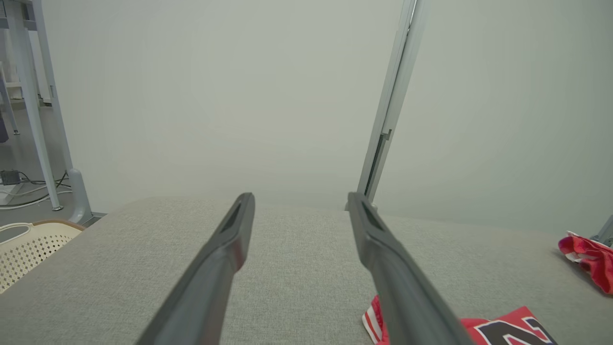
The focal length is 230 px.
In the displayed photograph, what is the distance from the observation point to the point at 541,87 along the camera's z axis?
0.685 metres

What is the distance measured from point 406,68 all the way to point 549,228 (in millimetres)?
869

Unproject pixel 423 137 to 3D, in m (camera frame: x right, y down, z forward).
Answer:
(0.377, -0.143, 0.750)

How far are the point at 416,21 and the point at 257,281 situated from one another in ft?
2.465

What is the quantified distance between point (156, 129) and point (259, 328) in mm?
728

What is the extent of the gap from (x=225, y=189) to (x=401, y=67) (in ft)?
2.236

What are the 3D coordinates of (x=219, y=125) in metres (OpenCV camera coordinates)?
(-0.272, -0.178, 0.728)

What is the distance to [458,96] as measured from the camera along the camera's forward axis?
69.9 cm

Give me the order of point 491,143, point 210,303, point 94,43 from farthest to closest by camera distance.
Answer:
point 491,143
point 94,43
point 210,303

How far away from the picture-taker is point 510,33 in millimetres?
631

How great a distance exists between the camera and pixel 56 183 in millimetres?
1087

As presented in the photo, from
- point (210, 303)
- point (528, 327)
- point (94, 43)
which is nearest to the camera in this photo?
point (210, 303)

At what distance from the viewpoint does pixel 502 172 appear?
2.603 feet

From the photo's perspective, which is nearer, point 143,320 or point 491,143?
point 143,320

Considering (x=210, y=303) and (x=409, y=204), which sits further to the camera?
(x=409, y=204)

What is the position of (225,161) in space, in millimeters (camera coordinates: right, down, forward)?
(-269, -69, 772)

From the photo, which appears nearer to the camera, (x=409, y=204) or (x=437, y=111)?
(x=437, y=111)

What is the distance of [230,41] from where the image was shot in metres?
0.639

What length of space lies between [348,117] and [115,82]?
2.320 feet

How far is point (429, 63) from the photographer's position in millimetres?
667

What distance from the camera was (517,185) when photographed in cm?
81.1

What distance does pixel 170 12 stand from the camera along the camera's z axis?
0.607 metres

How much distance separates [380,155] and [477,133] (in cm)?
31.7
